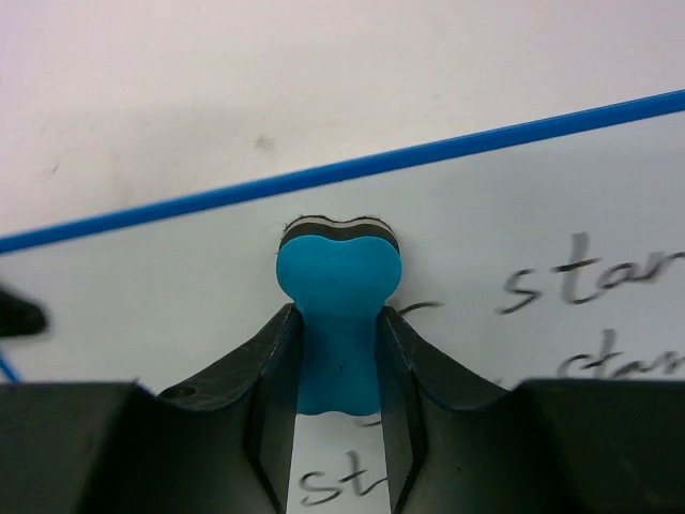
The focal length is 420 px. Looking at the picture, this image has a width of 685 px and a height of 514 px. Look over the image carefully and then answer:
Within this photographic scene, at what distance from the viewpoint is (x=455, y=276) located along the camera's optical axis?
166 mm

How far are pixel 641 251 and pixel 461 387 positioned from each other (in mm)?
116

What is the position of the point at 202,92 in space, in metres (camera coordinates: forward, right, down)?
(0.368, -0.121, -0.143)

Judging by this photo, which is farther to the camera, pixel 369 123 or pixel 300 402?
pixel 369 123

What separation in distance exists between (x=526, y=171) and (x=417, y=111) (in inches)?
7.73

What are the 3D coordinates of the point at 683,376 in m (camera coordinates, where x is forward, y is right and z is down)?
(0.165, 0.136, 0.048)

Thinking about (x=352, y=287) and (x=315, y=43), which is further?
(x=315, y=43)

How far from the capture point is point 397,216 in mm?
160

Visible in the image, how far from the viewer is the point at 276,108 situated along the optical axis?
349mm

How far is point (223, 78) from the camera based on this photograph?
0.369 m

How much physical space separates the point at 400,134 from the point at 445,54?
8.2cm

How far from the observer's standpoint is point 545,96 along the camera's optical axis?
1.025 ft

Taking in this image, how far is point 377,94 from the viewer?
0.337 m

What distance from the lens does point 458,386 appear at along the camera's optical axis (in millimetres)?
77

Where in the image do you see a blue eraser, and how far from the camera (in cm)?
(338,311), 13.5 cm

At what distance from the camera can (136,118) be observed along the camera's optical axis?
1.222ft

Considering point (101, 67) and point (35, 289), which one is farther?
point (101, 67)

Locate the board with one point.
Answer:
[161, 301]

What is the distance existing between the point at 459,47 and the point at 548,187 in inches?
9.46
